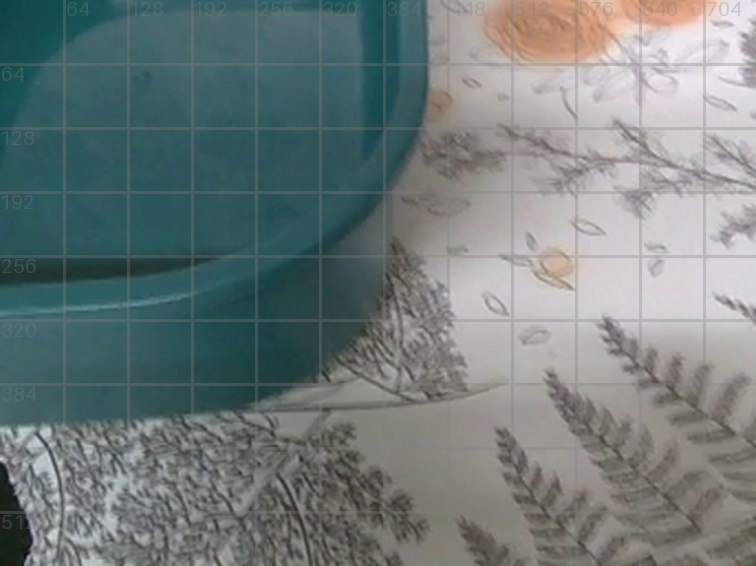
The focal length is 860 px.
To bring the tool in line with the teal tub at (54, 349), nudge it left.
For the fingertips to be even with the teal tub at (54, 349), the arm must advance 0.046 m.
